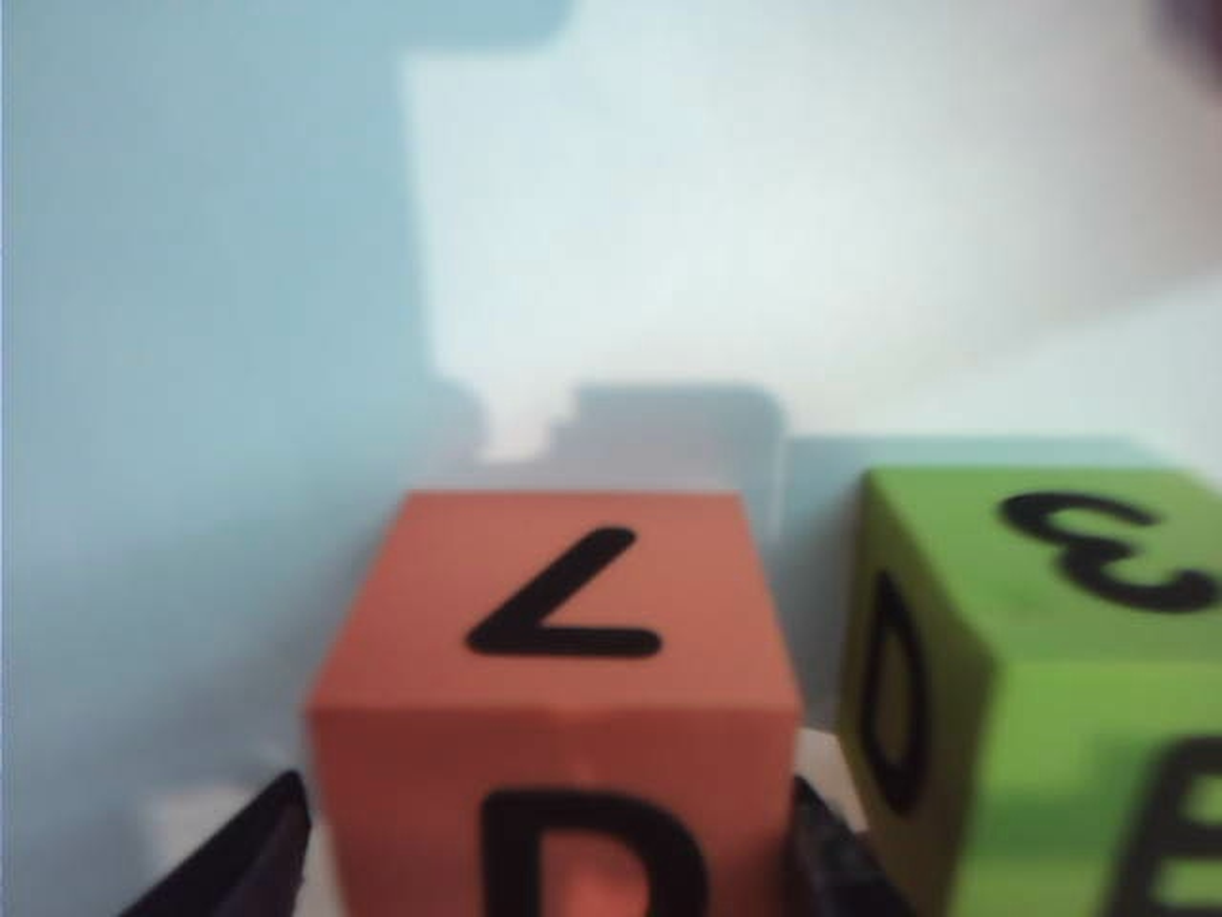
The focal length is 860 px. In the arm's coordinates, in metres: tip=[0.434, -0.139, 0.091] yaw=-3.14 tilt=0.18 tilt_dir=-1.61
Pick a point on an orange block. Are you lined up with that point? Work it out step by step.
Orange block: pixel (554, 696)
Spot straight below the gripper: (542, 808)
Gap right in the image ≈ 0.002 m
Gap up in the image ≈ 0.018 m
Image right, in the arm's axes = (cos(yaw), sin(yaw)) = (cos(-3.14), sin(-3.14)) = (-1.000, -0.002)
Image up, in the arm's axes = (-sin(yaw), cos(yaw)) = (0.002, -1.000)
Move = gap right × image right + gap up × image up = 0.002 × (-1.000, -0.002) + 0.018 × (0.002, -1.000) = (-0.002, -0.018) m
Goal = tip + move = (0.434, -0.139) + (-0.002, -0.018) = (0.432, -0.157) m
Distance to move = √((-0.002)² + (-0.018)²) = 0.018 m
Lined up (within 0.02 m)? 0.018 < 0.02, so yes
